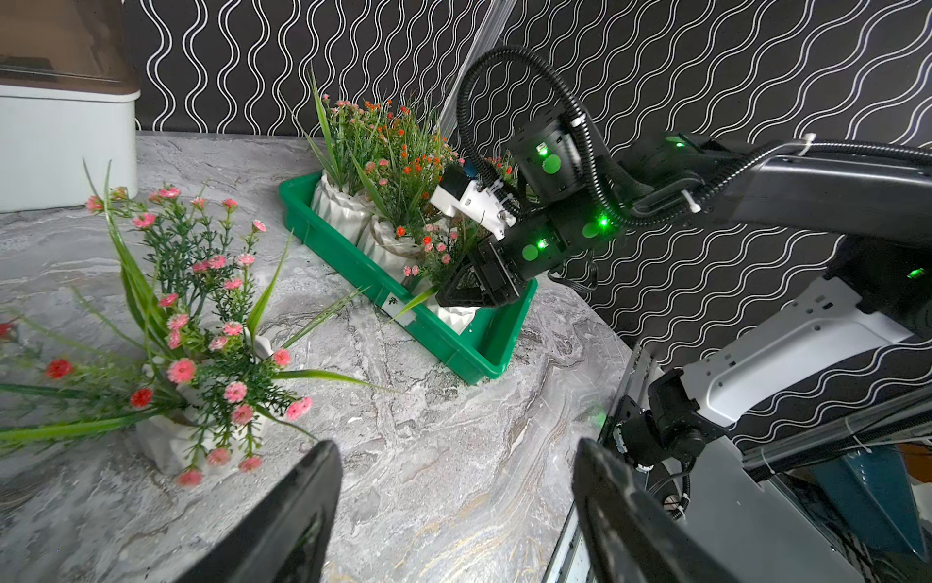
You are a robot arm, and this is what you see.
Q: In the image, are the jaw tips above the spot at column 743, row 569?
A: Yes.
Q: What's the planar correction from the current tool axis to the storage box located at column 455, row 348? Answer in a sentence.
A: The gripper should go 0.2in to the left and 7.0in down.
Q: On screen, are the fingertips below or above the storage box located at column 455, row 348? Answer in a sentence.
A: The fingertips appear below the storage box located at column 455, row 348 in the image.
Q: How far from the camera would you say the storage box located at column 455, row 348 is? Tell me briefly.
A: 16.3in, roughly.
